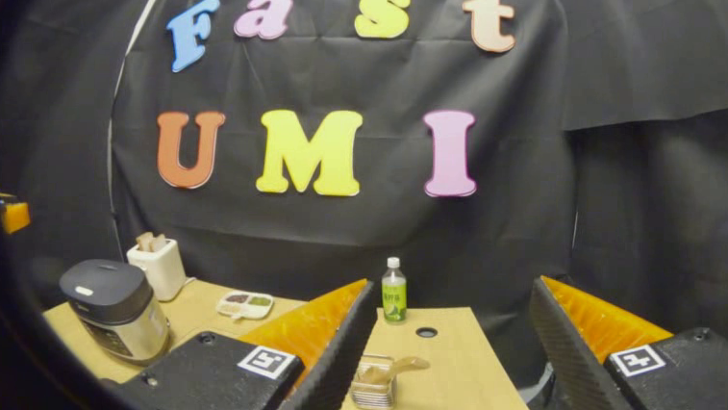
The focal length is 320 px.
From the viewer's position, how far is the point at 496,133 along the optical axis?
3.117ft

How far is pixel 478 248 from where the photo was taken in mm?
1014

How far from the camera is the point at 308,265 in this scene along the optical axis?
1.045 m

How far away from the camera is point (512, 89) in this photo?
2.974 ft

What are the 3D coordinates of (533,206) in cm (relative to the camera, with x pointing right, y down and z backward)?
(57.2, 1.8, -95.0)

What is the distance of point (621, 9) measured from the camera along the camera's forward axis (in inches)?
20.71

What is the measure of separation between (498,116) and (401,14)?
0.568m

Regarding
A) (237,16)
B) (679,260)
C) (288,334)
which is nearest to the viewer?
(288,334)

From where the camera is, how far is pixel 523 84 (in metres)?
0.911

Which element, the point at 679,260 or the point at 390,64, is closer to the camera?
the point at 679,260

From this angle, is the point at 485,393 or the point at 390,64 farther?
the point at 390,64

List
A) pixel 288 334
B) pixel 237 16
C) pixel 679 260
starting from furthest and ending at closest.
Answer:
pixel 237 16
pixel 679 260
pixel 288 334

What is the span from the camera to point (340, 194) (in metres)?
1.023

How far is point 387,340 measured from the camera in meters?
0.713

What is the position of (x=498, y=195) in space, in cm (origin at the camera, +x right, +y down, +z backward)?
(45.4, -2.9, -98.4)

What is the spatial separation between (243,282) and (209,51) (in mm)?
981

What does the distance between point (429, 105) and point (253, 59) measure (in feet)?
2.261

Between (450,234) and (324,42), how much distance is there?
887 millimetres

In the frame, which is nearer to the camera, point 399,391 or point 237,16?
point 399,391

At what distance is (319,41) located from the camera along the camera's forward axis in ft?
3.185

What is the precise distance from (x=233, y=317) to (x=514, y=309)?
953 mm

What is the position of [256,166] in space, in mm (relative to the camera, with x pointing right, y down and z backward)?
(-380, -137, -1028)

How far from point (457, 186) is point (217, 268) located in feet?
3.068
